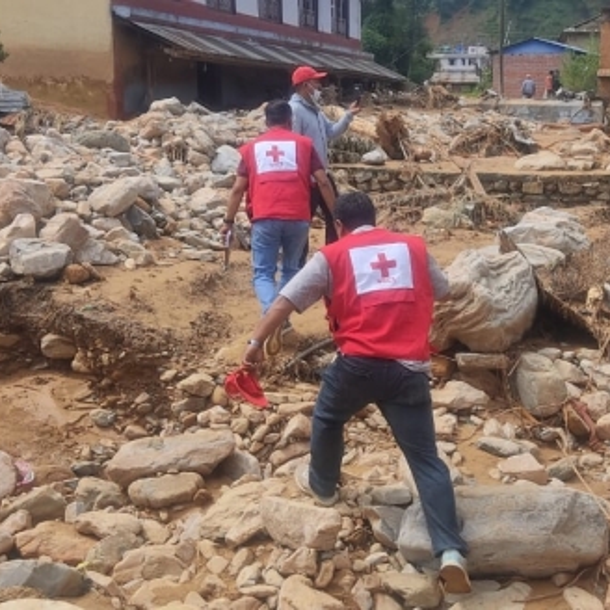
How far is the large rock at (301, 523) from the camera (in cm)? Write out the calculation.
Edges: (260, 512), (341, 529)
Actual span ~ 33.1 cm
Span in pixels = sqrt((341 - 260)**2 + (529 - 512)**2) = 83 px
Focal length ~ 950 px
Depth = focal length * actual span / span in pixels = 950 * 33.1 / 83 = 378.9 cm
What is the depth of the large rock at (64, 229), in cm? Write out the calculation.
Edges: (46, 222), (90, 237)
Actual span ~ 33.7 cm
Span in pixels = sqrt((90 - 46)**2 + (237 - 222)**2) = 46 px
Depth = focal length * actual span / span in pixels = 950 * 33.7 / 46 = 696.0 cm
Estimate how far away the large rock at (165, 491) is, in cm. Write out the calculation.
Edges: (127, 495), (204, 482)
Actual span ~ 35.9 cm
Span in pixels = sqrt((204 - 127)**2 + (495 - 482)**2) = 78 px
Depth = focal length * actual span / span in pixels = 950 * 35.9 / 78 = 437.2 cm
